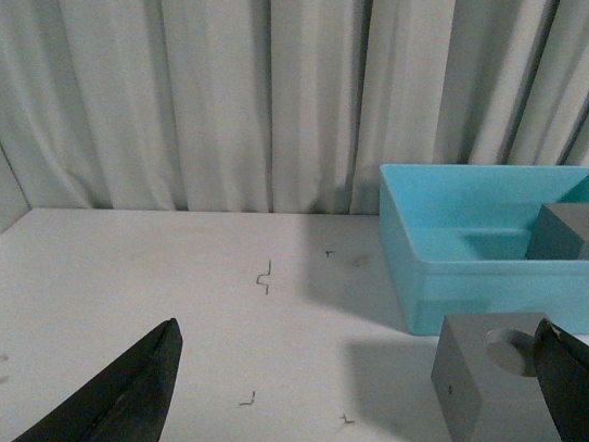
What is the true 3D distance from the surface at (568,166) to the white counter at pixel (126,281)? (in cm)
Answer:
62.0
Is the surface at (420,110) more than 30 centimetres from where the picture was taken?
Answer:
Yes.
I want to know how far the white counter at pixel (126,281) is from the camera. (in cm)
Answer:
54.1
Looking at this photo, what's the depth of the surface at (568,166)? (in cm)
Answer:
60.0
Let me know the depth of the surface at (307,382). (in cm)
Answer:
40.5
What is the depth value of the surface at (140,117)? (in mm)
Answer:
602
